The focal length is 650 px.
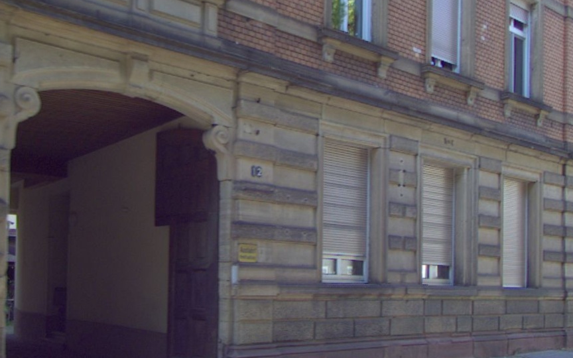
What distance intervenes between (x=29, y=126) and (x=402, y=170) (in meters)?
6.49

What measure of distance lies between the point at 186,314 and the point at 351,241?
126 inches

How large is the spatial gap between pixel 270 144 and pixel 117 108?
2.42m

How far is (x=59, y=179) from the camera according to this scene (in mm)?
13849

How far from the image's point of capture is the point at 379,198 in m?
11.3

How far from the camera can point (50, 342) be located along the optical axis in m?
13.3

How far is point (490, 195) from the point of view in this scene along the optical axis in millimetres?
13808

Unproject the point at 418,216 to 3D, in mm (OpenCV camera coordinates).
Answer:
(2387, 687, 12542)

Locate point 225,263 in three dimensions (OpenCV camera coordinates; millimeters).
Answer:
(-839, 1107, 8847)

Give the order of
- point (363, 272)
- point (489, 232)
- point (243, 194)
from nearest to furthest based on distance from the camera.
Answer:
point (243, 194), point (363, 272), point (489, 232)

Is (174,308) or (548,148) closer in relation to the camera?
(174,308)

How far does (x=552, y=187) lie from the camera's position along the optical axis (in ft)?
51.3

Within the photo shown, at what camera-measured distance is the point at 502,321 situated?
1369 cm

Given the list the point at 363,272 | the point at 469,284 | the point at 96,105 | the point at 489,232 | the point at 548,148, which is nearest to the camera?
the point at 96,105

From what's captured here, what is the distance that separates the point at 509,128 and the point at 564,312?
4380mm

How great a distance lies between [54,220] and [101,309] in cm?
367

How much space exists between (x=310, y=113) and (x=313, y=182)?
997 mm

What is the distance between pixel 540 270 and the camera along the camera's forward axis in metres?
15.0

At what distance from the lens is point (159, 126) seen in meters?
10.4

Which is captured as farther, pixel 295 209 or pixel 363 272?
pixel 363 272

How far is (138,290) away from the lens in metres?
10.7

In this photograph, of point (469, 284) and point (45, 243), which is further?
point (45, 243)

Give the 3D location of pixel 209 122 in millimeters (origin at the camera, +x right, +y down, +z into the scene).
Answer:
(-1053, -724, 8853)
